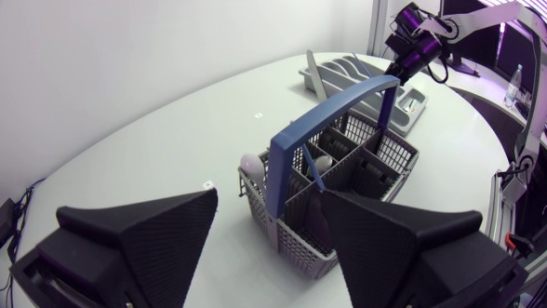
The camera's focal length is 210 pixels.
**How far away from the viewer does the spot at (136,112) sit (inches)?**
Around 21.8 in.

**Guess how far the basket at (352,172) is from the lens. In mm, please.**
Looks like 302 mm.

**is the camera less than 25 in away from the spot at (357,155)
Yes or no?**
Yes

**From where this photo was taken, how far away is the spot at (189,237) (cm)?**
Maybe 7.9 cm.

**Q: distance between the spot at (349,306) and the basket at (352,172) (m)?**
0.200 m or so.

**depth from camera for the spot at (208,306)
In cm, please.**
Maybe 22.6 cm.

